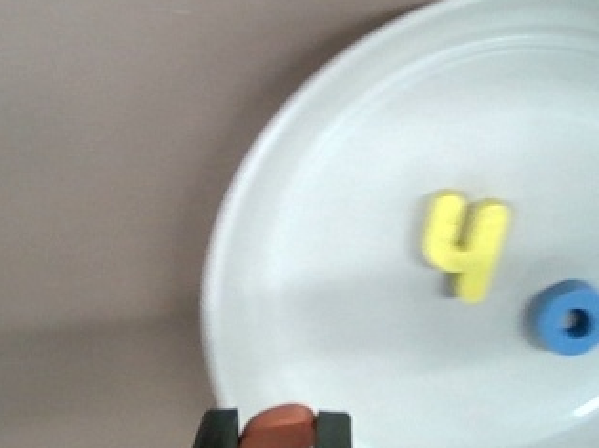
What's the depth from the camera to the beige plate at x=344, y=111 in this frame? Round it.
8 in
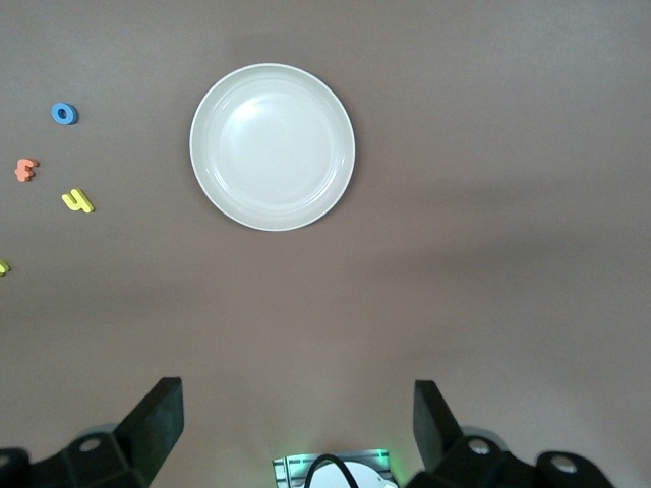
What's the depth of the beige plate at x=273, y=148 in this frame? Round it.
19 in
